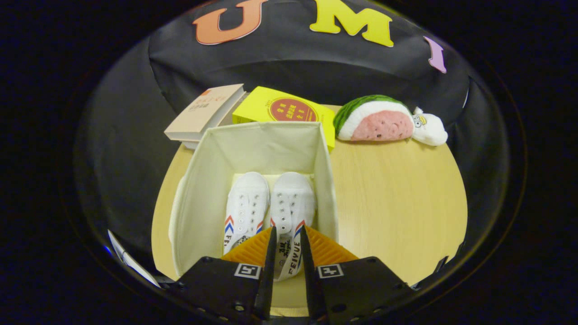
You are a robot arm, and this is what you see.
Give me the range from the camera to pixel (272,126). Answer in centimeters. Reply in plain English.
The range from the camera to pixel (272,126) is 19.9 cm.

Compute the norm of the vector from pixel (243,146) to the storage box @ (194,180). Answer in centimeters. Reply in plain English.
Pixel (243,146) and the storage box @ (194,180) are 10.4 cm apart.

Which object has the greater depth, the table @ (398,198) or the storage box @ (194,180)? Reply in plain English.
Given the table @ (398,198) and the storage box @ (194,180), the farther one from the lens is the table.

Estimate the distance between the camera and pixel (273,214). Answer in centimeters. Reply in plain English.
Relative to the camera, pixel (273,214) sits at a depth of 21.9 cm.

Is pixel (243,146) nearer to the point the photo was taken from than pixel (358,117)? Write 1 for yes and 0 for no.
1

